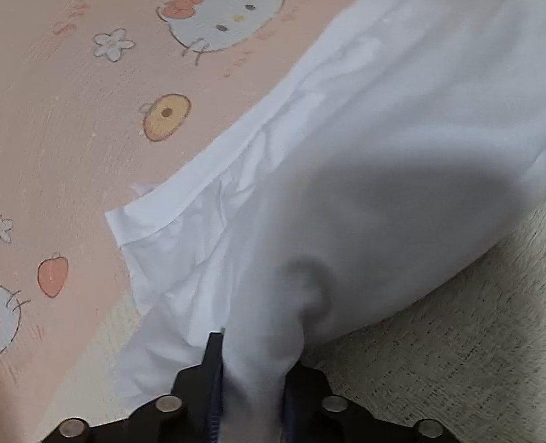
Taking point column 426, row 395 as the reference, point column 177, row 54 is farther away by 295 millimeters.
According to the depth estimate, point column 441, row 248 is 103 millimeters from the camera.
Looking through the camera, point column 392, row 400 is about 93 millimeters away.
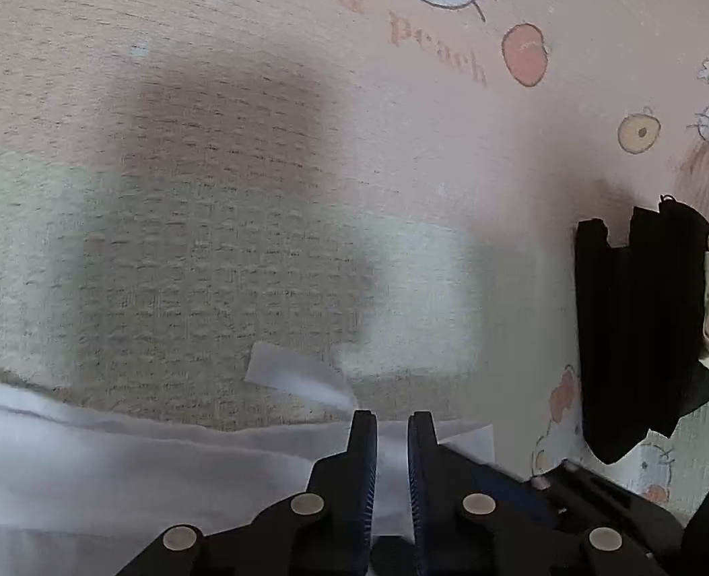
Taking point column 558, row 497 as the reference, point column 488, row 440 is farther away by 85 millimeters.
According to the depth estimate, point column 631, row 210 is 437 millimeters from the camera.
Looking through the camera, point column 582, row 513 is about 140 millimeters away.
